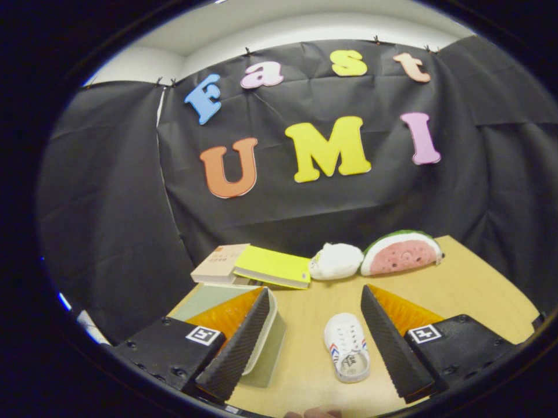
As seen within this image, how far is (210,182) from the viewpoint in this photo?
2.922 ft

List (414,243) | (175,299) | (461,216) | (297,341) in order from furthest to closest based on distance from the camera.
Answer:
1. (175,299)
2. (461,216)
3. (414,243)
4. (297,341)

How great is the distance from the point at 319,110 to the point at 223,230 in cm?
80.1

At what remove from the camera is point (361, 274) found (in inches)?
21.97

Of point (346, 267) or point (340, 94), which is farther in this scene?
point (340, 94)

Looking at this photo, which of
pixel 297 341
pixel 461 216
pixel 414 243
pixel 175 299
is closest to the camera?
pixel 297 341

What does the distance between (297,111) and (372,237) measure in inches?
29.33

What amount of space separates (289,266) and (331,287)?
164 mm

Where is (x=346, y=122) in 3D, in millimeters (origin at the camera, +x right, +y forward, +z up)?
(268, 687, 435)

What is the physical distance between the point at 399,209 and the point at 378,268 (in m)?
0.37

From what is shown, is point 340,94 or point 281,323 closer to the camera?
point 281,323

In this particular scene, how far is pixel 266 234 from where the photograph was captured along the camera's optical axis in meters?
0.88

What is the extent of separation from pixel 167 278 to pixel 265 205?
73.8cm

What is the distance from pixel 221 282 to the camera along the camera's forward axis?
1.789 feet

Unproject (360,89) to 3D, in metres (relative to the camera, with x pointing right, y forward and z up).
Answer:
(0.332, 0.625, 0.639)

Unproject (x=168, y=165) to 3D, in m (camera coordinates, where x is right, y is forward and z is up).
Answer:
(-0.640, 0.900, 0.277)

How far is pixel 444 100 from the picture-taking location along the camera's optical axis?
486mm

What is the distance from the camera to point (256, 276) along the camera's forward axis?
56.0cm

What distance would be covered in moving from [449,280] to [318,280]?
451 millimetres

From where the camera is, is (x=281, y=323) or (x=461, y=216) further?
(x=461, y=216)

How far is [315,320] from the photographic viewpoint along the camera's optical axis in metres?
0.40

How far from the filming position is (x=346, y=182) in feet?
2.46

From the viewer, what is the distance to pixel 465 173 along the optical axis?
565mm
